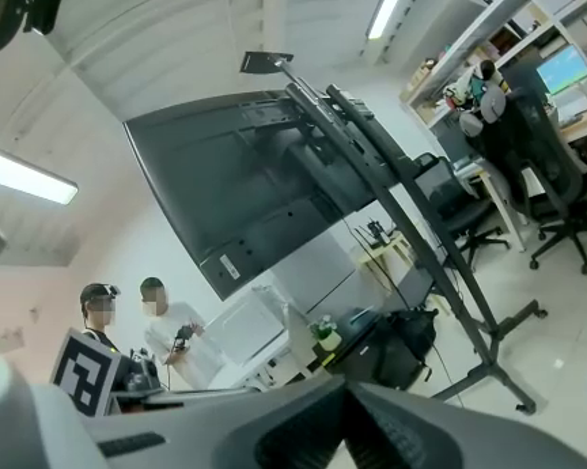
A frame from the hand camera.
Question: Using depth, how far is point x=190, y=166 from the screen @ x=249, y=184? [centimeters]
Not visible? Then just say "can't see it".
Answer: Somewhere around 17.3 centimetres.

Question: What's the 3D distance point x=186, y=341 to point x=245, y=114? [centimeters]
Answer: Close to 134.7 centimetres.

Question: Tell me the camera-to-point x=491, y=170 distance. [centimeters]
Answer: Estimated at 90.4 centimetres.

